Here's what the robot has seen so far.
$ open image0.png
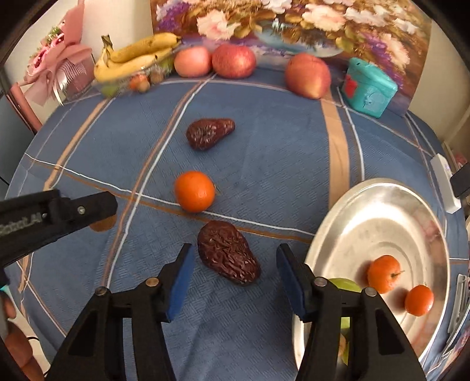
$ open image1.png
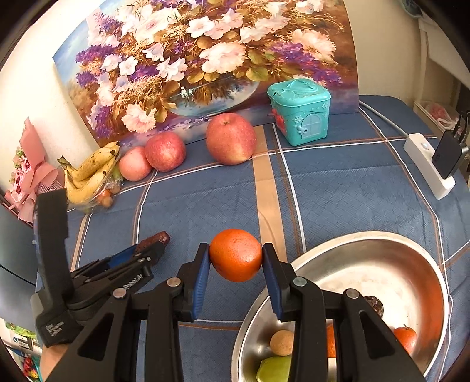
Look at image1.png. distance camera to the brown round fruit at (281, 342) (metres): 0.120
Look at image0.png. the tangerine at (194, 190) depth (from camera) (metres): 0.143
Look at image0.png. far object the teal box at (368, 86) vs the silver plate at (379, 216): teal box
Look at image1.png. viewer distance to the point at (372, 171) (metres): 0.195
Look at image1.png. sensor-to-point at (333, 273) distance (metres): 0.153
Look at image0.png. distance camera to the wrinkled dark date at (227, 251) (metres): 0.122
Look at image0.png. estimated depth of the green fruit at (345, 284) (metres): 0.104
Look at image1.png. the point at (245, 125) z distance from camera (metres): 0.242
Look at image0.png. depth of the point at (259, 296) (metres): 0.132
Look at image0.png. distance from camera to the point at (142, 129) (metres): 0.217
